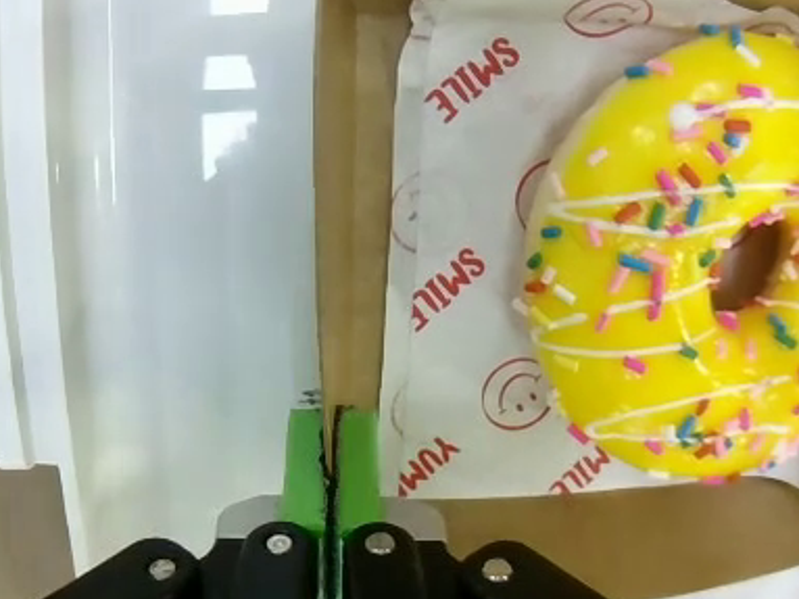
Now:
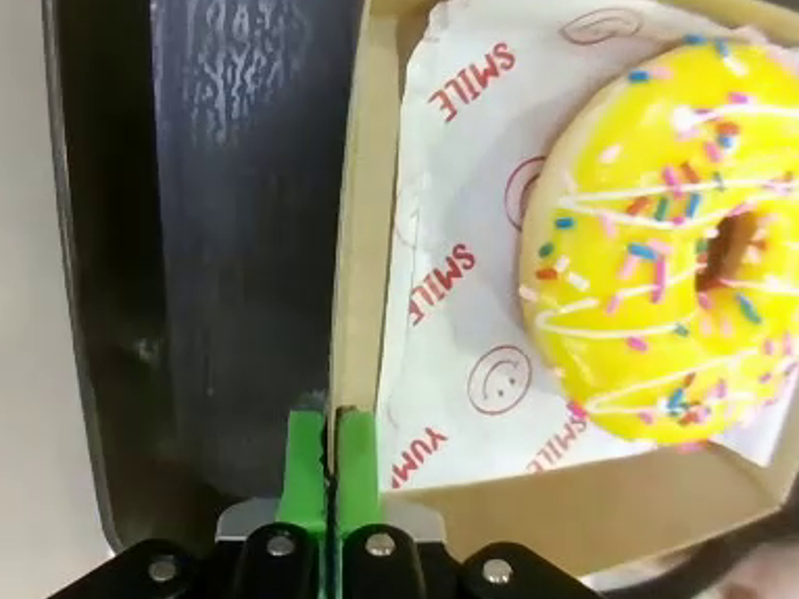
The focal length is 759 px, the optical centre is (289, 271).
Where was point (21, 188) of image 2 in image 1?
out of view
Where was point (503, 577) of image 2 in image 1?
on the gripper
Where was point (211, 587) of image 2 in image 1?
on the gripper
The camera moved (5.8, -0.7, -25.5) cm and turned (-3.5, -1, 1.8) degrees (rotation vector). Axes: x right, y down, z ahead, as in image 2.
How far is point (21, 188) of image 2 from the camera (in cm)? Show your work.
In image 1: out of view, so can't triangulate
Depth: about 40.2 cm
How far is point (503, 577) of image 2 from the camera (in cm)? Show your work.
In image 1: it moves with the camera, so can't triangulate
Depth: about 10.0 cm
